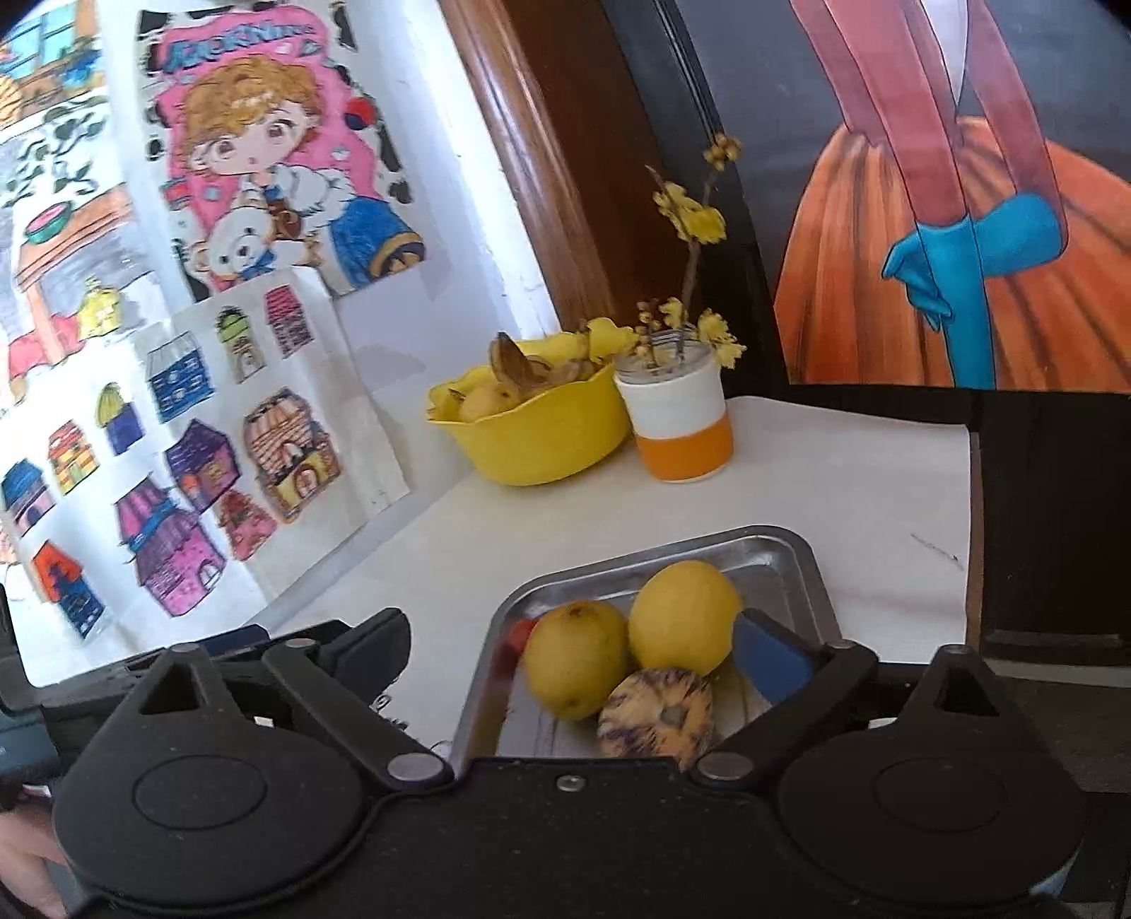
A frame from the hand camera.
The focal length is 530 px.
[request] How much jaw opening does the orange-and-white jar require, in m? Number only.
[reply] 0.074
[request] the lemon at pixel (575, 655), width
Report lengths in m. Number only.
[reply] 0.051
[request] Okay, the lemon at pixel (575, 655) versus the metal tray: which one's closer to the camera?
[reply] lemon
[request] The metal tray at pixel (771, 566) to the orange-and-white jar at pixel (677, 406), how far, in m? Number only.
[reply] 0.141
